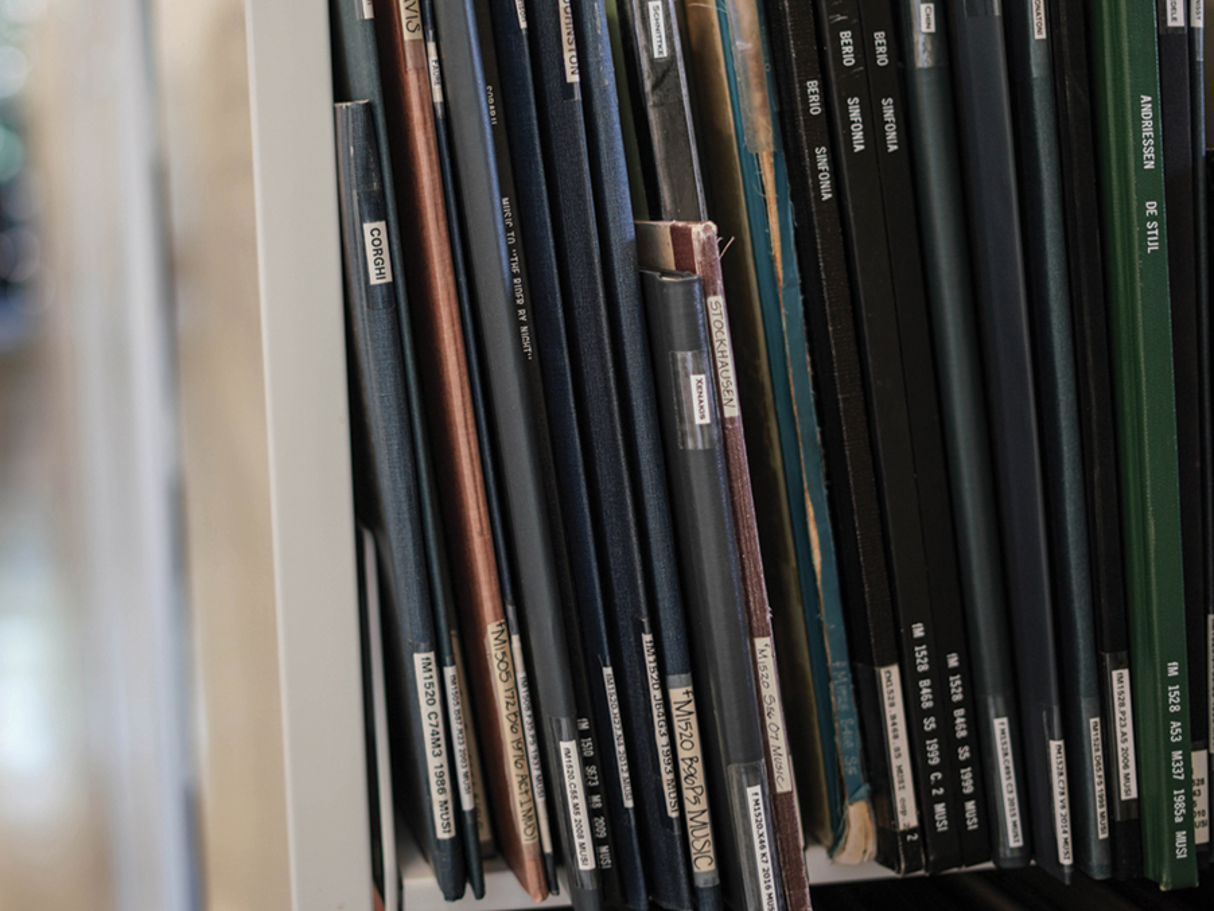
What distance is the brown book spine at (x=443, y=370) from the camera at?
Roughly 61.5 cm.
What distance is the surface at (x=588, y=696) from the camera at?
Roughly 62.0 cm.
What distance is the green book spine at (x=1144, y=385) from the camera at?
Roughly 62.6 cm.
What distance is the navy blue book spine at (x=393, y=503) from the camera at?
Roughly 60.9 cm.
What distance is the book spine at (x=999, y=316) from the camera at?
Roughly 62.5 cm.
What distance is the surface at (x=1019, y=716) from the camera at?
Roughly 63.7 cm.
